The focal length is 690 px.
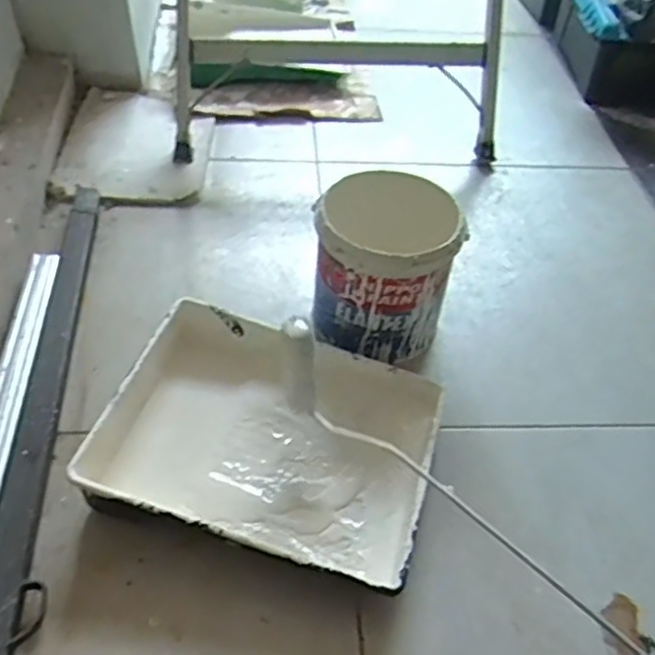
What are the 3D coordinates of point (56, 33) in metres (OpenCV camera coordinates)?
(-0.503, -0.547, 1.281)

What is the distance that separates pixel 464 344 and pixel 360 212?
23.7cm

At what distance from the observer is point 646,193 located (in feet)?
4.094

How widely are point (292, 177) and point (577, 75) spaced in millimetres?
719

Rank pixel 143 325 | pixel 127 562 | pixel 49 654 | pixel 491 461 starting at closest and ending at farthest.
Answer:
1. pixel 49 654
2. pixel 127 562
3. pixel 491 461
4. pixel 143 325

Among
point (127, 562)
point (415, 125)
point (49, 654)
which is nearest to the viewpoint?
point (49, 654)

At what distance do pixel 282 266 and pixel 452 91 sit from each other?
47.5cm

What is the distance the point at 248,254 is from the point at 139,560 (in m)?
0.500

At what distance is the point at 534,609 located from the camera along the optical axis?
69.1cm

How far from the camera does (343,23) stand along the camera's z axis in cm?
159.7

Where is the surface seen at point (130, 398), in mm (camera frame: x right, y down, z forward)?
(-223, 80, 780)

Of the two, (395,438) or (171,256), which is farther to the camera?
(171,256)

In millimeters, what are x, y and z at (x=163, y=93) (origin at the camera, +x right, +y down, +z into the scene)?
(-330, -471, 1388)

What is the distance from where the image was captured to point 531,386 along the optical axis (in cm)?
93.6

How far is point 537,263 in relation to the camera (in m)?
1.090

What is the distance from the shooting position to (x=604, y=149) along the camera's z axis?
136.6 centimetres

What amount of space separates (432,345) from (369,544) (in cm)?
34.0

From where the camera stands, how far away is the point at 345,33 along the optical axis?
5.217 feet

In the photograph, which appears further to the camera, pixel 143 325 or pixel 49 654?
pixel 143 325

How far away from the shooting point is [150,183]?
3.830 feet

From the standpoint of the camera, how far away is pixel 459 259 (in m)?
1.072

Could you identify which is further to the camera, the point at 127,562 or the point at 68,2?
the point at 68,2

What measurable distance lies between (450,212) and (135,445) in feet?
1.549
